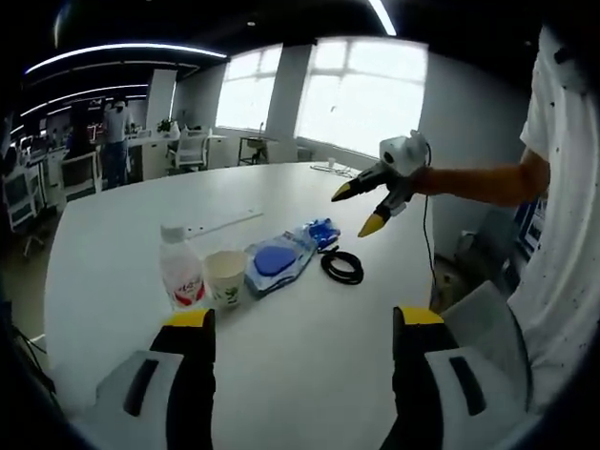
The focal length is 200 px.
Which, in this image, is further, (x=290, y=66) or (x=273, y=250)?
(x=290, y=66)

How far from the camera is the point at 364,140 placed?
2.351 metres

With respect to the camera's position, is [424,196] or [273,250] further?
[424,196]

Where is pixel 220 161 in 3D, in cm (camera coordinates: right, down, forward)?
(-142.3, -112.9, 326.7)

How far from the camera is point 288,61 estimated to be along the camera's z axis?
2.536 metres

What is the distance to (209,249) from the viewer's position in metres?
0.439

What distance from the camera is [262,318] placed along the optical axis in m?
0.304

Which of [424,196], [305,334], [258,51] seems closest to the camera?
[305,334]

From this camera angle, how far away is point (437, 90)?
4.985 ft

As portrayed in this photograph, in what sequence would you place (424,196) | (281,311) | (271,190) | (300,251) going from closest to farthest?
(281,311), (300,251), (271,190), (424,196)

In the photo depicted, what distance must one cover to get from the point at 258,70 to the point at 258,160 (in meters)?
1.950

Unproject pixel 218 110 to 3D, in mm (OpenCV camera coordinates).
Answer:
(-1916, -2676, 3856)

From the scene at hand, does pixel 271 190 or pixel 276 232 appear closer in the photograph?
pixel 276 232

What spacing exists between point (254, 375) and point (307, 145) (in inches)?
116.34

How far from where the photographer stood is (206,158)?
285.7cm

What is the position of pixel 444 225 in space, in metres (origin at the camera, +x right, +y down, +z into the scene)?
(1.740, 0.013, 1.951)

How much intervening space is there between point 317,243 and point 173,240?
37.4cm

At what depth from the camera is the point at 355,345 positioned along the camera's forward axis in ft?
0.916

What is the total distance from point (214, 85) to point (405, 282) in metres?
5.406

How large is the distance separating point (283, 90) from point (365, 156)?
70.56 inches

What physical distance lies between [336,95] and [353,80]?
34.8cm

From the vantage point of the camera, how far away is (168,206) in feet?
1.910

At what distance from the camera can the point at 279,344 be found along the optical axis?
0.872 feet
